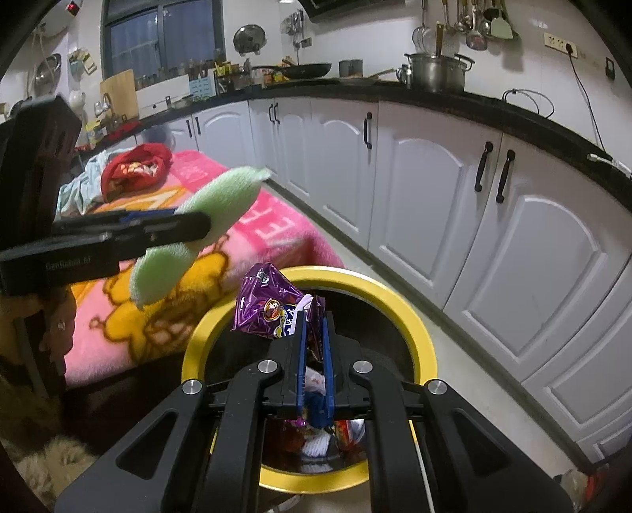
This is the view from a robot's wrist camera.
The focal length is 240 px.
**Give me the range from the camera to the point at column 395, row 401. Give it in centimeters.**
6.2

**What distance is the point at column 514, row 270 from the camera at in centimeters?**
43.8

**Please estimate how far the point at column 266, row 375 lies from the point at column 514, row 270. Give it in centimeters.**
62.1

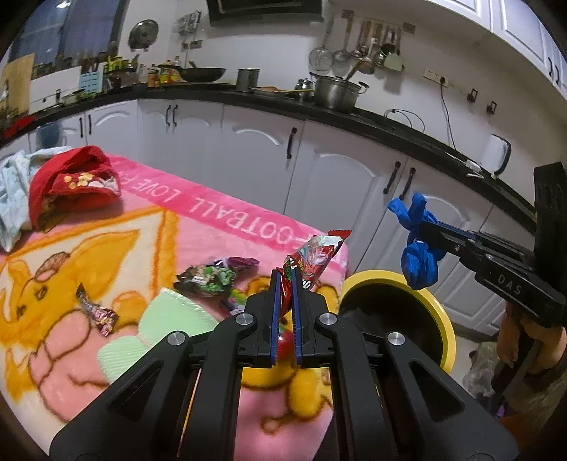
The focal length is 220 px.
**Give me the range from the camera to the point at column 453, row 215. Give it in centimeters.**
61.3

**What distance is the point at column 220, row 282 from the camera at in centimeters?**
23.5

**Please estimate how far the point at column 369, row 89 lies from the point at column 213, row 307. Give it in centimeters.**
127.6

